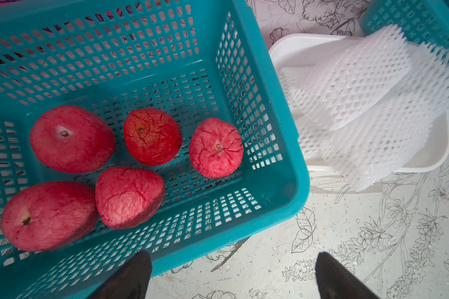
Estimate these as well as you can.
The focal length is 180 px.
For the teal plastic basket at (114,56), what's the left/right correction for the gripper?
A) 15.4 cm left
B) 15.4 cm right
A) 15.4 cm left
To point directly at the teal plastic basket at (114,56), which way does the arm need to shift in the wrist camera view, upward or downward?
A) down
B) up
B) up
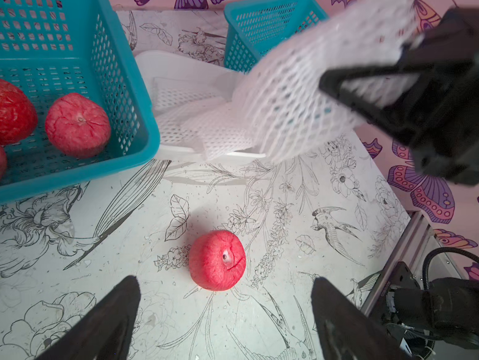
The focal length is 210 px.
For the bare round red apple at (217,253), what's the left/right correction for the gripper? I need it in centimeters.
1.2 cm left
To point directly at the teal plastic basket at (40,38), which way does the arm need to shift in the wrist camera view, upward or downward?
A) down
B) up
B) up
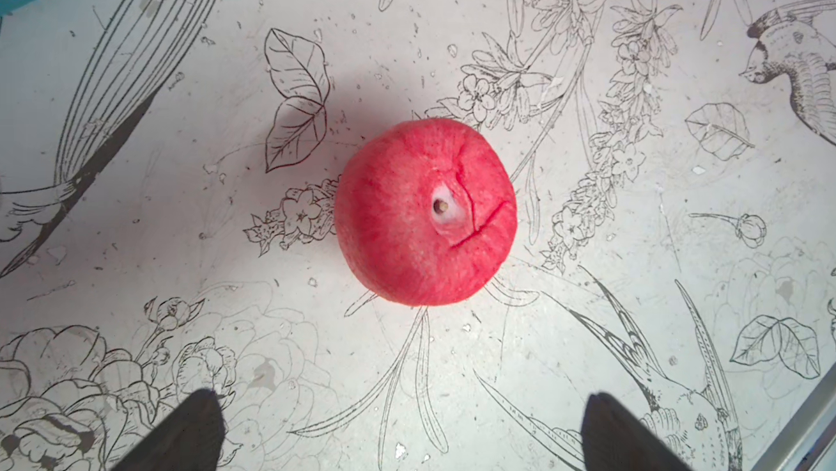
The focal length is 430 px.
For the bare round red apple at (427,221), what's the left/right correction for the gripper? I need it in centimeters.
0.8 cm right
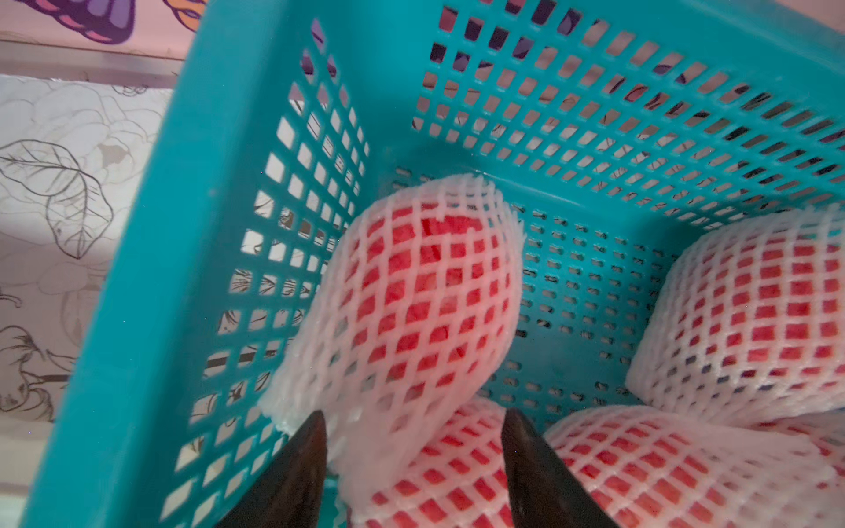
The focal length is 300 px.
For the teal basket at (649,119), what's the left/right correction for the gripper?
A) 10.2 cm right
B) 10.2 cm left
A) 10.2 cm right
